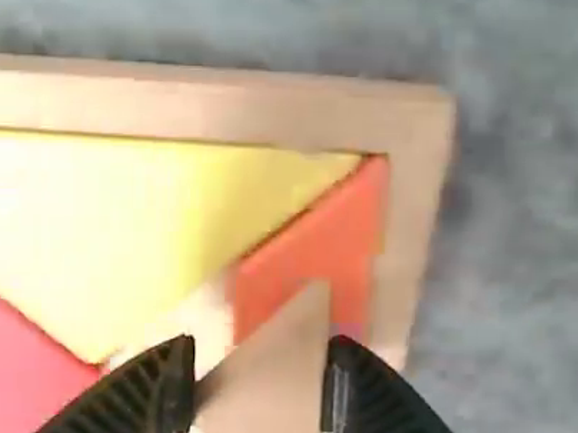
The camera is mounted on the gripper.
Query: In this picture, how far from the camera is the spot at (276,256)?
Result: ~118 mm
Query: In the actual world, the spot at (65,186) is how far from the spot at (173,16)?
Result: ~34 mm
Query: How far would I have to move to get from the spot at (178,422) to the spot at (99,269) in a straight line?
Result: ~31 mm
